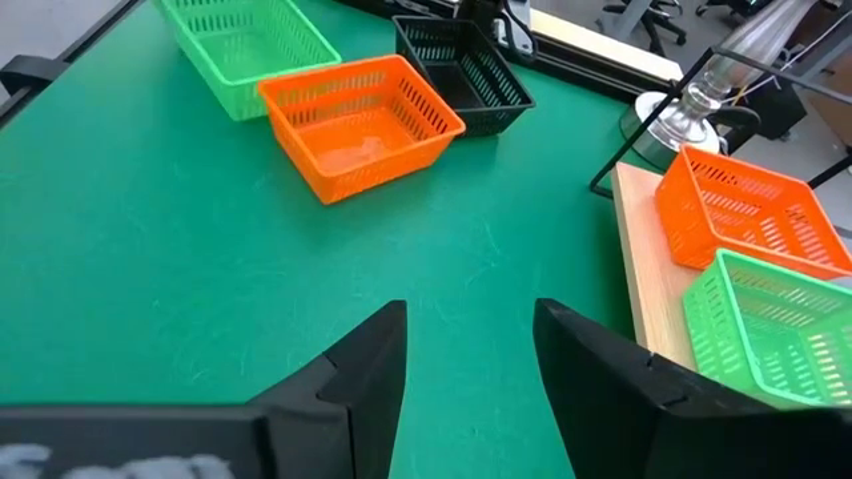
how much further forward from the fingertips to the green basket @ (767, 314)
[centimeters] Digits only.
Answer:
22.7
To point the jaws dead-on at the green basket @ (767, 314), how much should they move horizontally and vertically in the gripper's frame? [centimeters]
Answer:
right by 28.3, then down by 13.1
